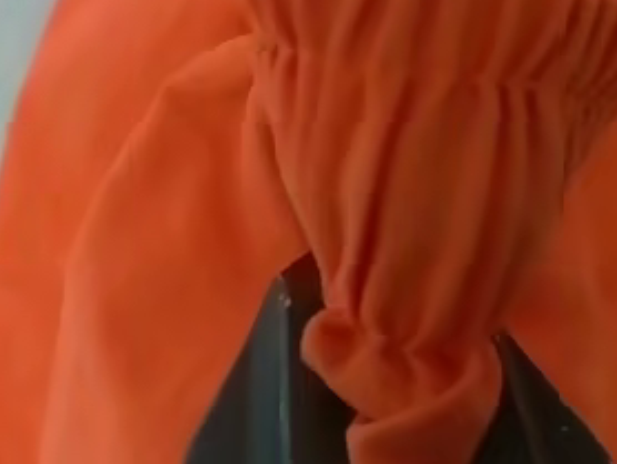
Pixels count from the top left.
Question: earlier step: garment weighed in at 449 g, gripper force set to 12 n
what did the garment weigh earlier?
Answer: 449 g

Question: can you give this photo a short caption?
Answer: close-up of gathered orange cloth

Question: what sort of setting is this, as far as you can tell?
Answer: it's too close up to tell, since fabric fills nearly the whole view with just a bit of pale background at the top left.

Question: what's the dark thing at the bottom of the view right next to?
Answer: the bunched-up orange fabric

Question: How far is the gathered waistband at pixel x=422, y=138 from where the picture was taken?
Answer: 2.4 inches

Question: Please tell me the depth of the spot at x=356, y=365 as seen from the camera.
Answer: 2.6 inches

